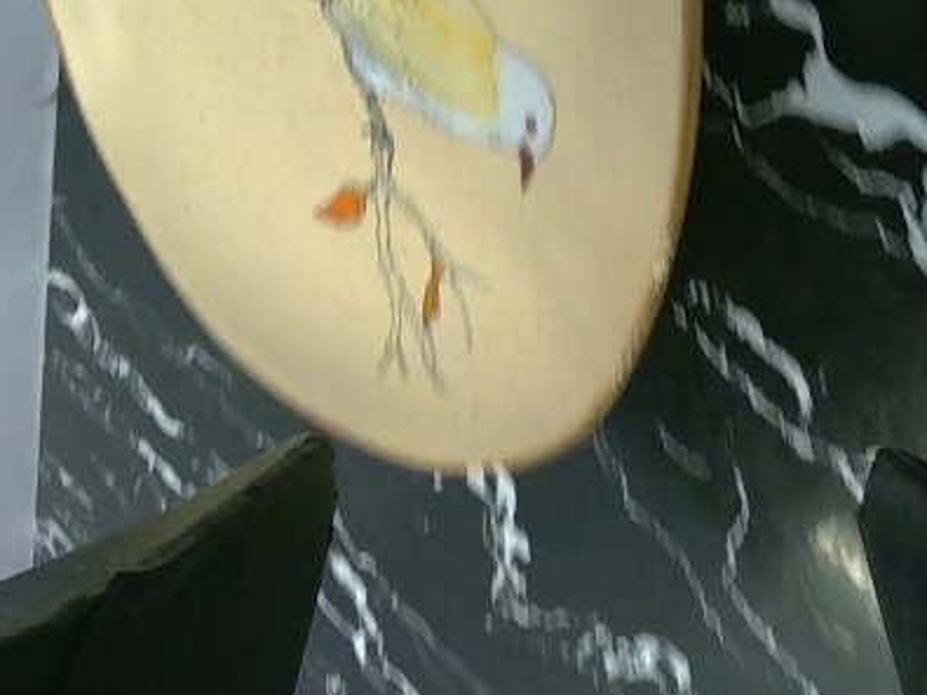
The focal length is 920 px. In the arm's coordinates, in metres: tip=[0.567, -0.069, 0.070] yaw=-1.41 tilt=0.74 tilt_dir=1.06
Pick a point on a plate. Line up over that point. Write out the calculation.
Plate: pixel (376, 17)
Where the gripper would land: (760, 339)
Offset right in the image ~ -0.092 m
Offset up in the image ~ 0.061 m
Image right, in the arm's axes = (cos(yaw), sin(yaw)) = (cos(-1.41), sin(-1.41)) = (0.160, -0.987)
Image up, in the arm's axes = (-sin(yaw), cos(yaw)) = (0.987, 0.160)
Move = offset right * image right + offset up * image up = -0.092 * (0.160, -0.987) + 0.061 * (0.987, 0.160) = (0.045, 0.101) m
New position = tip + move = (0.567, -0.069) + (0.045, 0.101) = (0.612, 0.032) m
Length of the move = sqrt(0.045**2 + 0.101**2) = 0.111 m
Lined up already (within 0.02 m)? 0.111 >= 0.02, so no
